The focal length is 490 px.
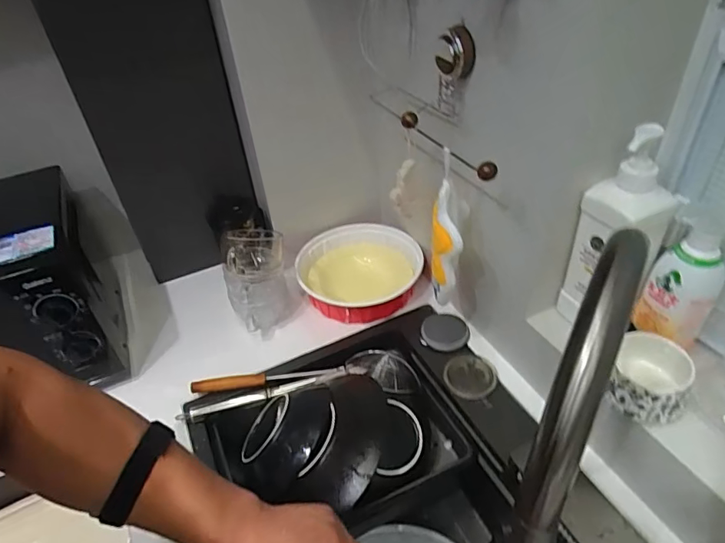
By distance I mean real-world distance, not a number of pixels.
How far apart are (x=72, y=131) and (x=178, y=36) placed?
10.39 inches

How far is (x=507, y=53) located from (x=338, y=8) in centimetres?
45.2

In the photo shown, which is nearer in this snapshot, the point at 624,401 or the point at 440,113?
the point at 624,401

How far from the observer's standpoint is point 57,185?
2.796 ft

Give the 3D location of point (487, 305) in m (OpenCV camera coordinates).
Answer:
(0.202, 0.055, 0.791)

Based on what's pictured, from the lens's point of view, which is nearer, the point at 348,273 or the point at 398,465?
the point at 398,465

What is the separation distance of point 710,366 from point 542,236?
9.76 inches

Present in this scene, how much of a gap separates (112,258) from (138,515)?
784 millimetres

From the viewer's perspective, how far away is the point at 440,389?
0.80m

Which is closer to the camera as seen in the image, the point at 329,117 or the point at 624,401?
the point at 624,401

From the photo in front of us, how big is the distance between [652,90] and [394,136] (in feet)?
1.45

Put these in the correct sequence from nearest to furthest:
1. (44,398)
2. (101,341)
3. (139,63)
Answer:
1. (44,398)
2. (101,341)
3. (139,63)

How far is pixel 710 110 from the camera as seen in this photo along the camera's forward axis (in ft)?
1.77

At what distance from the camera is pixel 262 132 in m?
0.93

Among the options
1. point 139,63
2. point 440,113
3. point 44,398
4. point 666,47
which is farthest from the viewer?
point 139,63

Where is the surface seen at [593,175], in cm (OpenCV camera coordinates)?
(27.8, -11.6, 58.8)

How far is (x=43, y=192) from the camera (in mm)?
849

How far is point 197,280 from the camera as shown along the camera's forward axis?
103.7 centimetres

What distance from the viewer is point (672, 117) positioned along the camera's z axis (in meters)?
0.58

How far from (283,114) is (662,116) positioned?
24.65 inches

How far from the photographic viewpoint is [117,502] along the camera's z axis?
42.6cm

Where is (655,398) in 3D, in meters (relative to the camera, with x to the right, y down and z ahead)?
(0.326, 0.141, 0.544)

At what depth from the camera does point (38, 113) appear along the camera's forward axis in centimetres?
84.2
